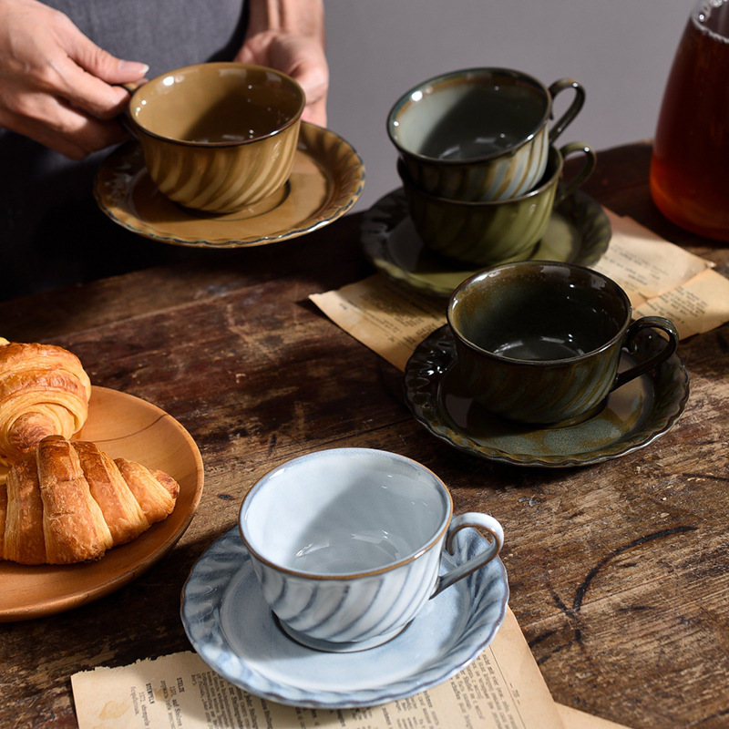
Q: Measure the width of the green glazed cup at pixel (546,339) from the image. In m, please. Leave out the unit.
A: 0.086
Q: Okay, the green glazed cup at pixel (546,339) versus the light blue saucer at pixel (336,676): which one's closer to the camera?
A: light blue saucer
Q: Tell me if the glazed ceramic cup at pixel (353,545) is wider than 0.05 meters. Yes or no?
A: yes
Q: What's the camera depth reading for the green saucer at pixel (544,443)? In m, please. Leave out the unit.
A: 0.623
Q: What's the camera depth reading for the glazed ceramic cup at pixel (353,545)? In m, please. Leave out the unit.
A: 0.559
